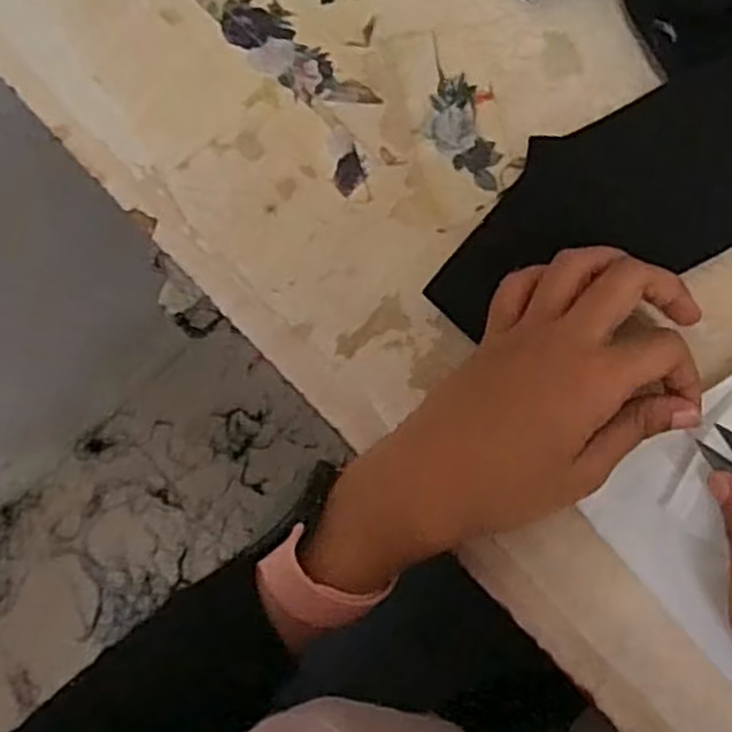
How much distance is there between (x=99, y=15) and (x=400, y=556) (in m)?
0.312

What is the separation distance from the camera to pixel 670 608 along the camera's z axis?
330 mm

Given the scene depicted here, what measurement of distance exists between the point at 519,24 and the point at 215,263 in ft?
0.629

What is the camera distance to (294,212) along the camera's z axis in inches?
15.48

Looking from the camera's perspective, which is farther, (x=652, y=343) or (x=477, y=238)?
(x=477, y=238)

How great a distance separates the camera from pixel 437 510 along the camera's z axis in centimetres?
30.1

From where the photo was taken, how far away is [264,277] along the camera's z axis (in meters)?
0.391

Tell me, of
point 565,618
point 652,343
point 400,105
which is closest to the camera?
point 652,343

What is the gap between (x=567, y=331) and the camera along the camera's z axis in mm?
303

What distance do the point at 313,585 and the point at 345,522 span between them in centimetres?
2.5

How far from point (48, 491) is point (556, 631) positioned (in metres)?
0.996

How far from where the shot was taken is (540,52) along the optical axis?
0.380m

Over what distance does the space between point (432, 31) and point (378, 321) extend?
0.151 meters

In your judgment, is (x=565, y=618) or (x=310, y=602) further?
(x=565, y=618)

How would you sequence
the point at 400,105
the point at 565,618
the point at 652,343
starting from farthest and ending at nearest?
1. the point at 400,105
2. the point at 565,618
3. the point at 652,343

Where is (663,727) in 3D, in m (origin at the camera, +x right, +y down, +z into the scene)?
(0.127, 0.153, 0.323)

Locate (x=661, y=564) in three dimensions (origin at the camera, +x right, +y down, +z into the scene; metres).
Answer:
(0.130, 0.088, 0.332)

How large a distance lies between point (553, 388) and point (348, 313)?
0.120 metres

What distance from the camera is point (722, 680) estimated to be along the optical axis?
1.059 feet

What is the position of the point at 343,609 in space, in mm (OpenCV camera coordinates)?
(-6, 92, 311)

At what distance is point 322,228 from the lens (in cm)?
38.9

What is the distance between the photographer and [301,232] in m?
0.391

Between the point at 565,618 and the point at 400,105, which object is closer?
the point at 565,618
